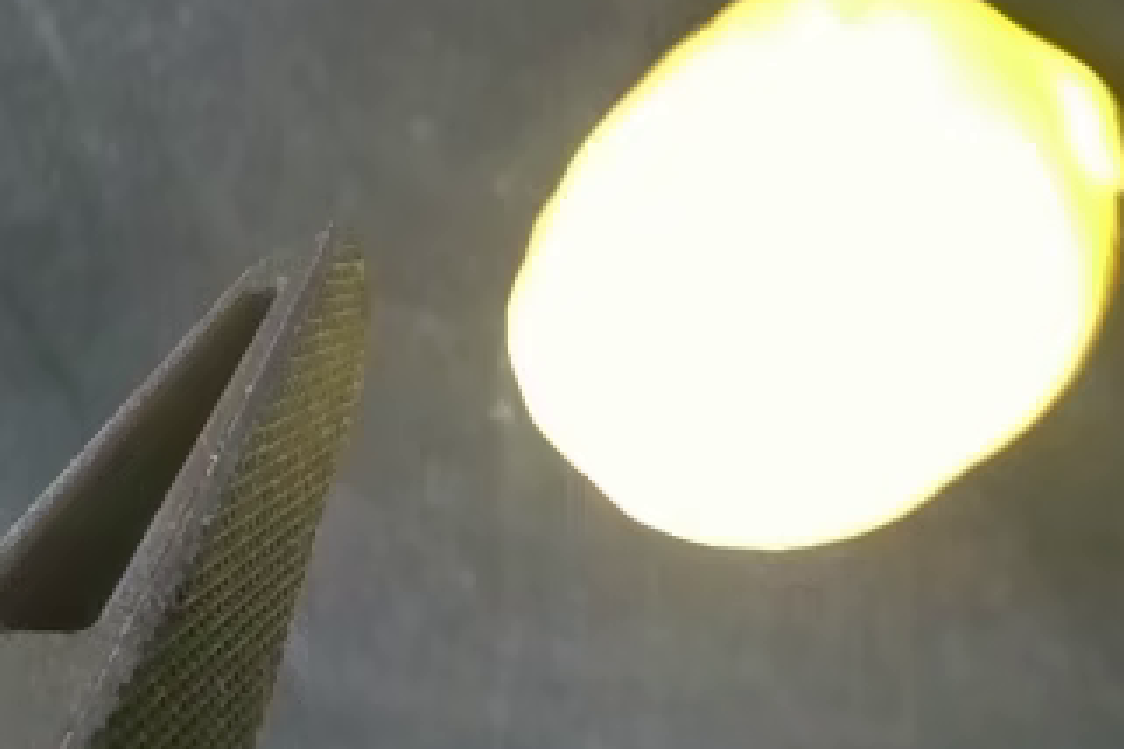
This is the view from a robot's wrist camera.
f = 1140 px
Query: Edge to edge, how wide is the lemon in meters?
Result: 0.075 meters.
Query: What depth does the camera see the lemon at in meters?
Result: 0.127 meters.
